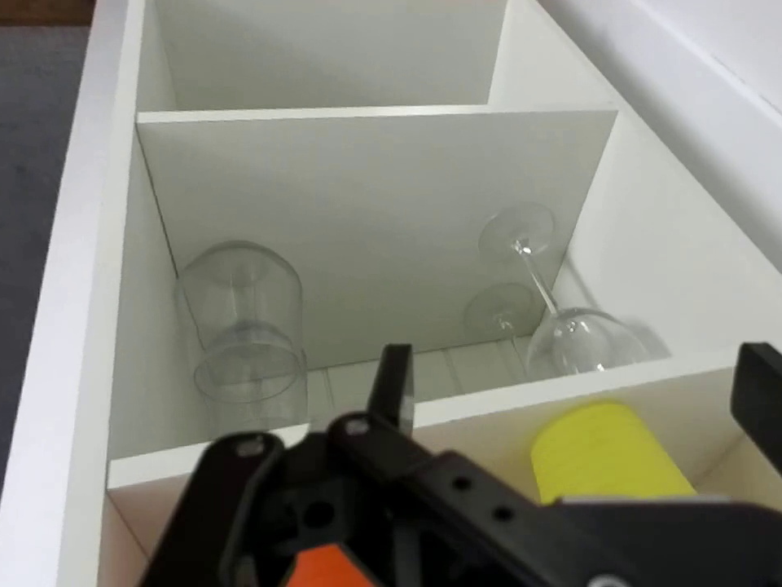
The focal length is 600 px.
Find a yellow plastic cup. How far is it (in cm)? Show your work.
Position in the image: (598, 453)
Edges: (531, 455), (662, 448)
Span in pixels = sqrt((662 - 531)^2 + (455 - 448)^2) = 131 px
Real span: about 6.1 cm
Depth = focal length * real span / span in pixels = 600 * 6.1 / 131 = 27.9 cm
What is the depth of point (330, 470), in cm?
11.1
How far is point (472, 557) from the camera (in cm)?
8.0
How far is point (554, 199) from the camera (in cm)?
53.2
